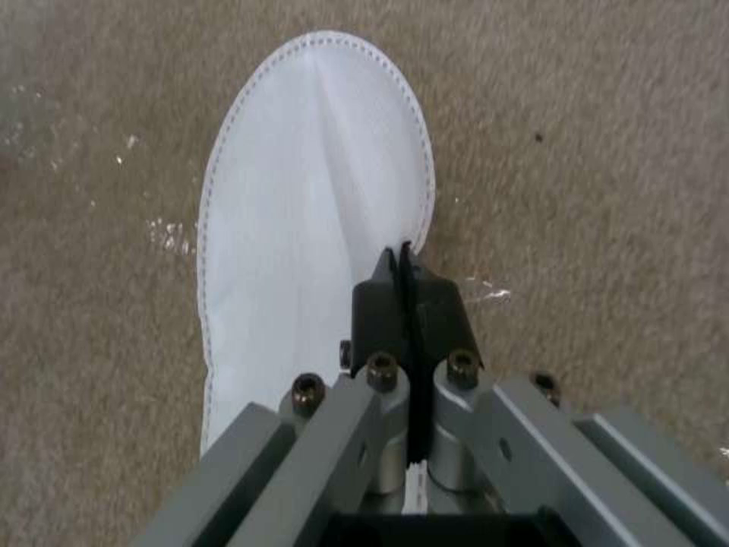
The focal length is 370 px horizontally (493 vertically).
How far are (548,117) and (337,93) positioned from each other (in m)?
0.096

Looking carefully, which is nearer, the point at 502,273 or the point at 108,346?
the point at 502,273

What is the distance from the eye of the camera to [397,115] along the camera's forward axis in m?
0.154

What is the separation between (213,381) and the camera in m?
0.172

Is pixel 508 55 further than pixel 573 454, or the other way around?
pixel 508 55

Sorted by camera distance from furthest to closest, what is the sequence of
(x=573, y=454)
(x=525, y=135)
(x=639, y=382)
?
(x=525, y=135), (x=639, y=382), (x=573, y=454)

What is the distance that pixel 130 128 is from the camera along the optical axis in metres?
0.242

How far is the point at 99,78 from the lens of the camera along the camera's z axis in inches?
10.56

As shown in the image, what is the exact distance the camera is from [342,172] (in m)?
0.158

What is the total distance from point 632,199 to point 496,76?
74mm

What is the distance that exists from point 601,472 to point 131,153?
270 mm

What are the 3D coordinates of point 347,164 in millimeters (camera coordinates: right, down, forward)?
(-8, -35, 157)

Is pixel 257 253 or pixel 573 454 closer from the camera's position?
pixel 573 454

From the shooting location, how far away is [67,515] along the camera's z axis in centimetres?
17.4

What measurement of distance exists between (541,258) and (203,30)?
24.1 cm

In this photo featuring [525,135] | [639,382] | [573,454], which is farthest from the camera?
[525,135]

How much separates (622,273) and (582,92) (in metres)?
0.067

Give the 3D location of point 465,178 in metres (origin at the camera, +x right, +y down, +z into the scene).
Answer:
(0.046, -0.034, 0.170)

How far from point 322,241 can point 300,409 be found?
8.4cm

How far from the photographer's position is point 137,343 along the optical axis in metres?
0.191

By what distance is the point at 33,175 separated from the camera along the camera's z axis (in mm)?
255

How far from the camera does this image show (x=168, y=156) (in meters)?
0.226

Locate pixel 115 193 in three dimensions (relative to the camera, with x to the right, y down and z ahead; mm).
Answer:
(-155, -38, 229)
